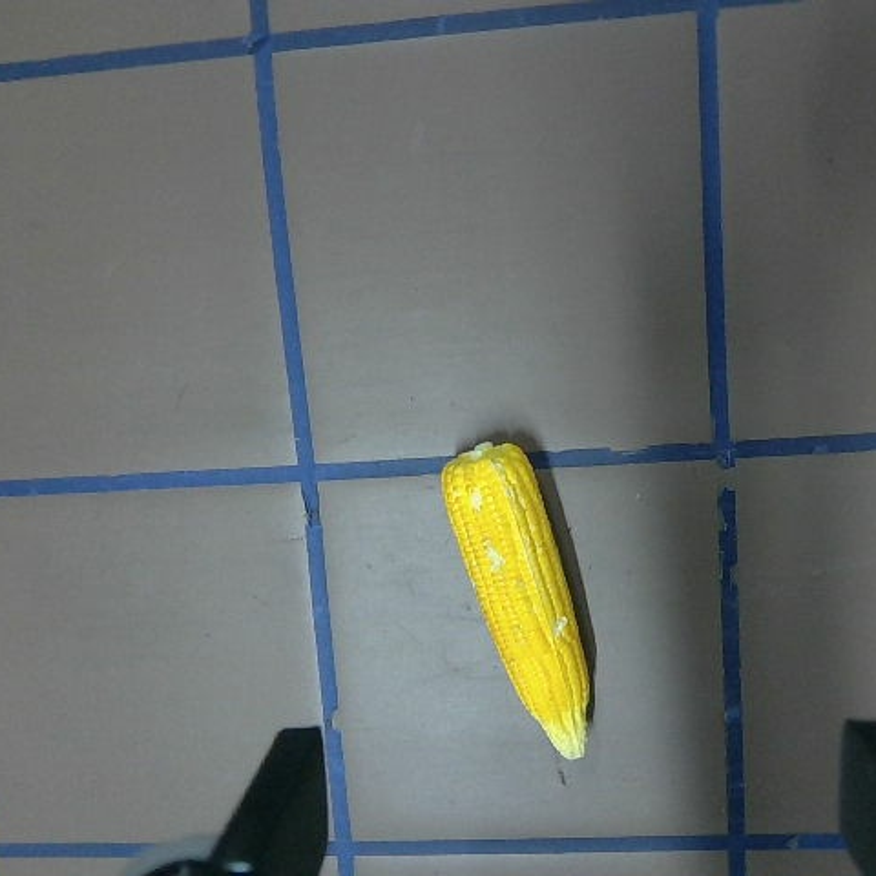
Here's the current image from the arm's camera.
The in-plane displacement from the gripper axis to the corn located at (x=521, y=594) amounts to 0.9 cm to the left and 5.3 cm down.
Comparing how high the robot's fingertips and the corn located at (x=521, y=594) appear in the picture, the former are lower.
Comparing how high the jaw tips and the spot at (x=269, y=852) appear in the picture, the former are higher.
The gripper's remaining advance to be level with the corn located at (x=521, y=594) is 27.3 cm.
